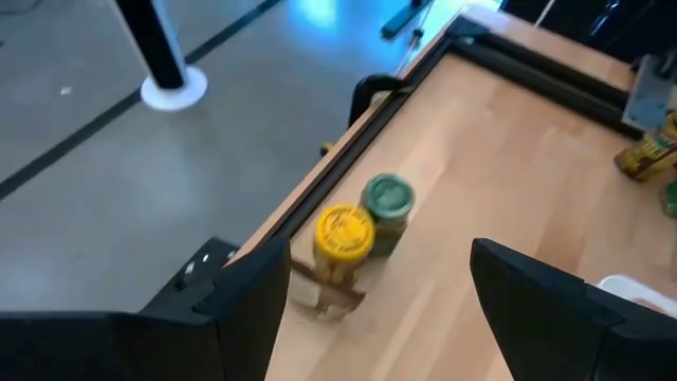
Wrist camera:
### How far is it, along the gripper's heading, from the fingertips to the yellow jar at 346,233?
approx. 151 millimetres

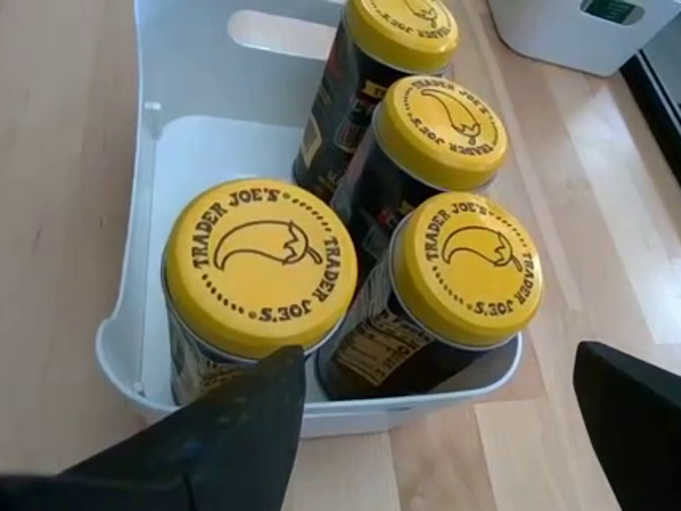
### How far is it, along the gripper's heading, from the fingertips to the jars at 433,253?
approx. 47 millimetres

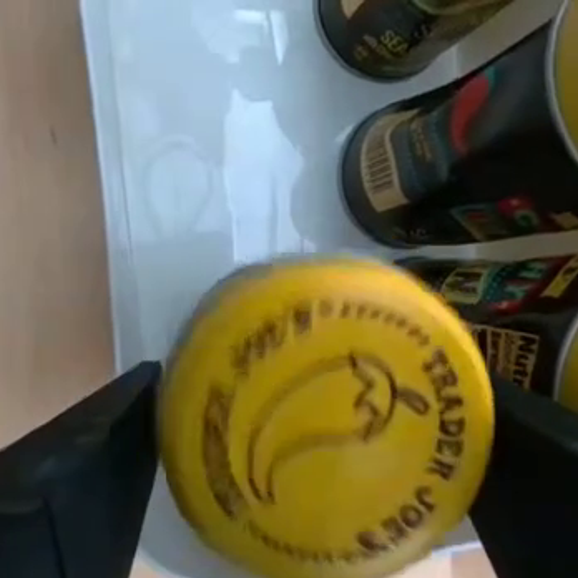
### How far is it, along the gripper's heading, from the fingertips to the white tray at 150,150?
approx. 87 millimetres

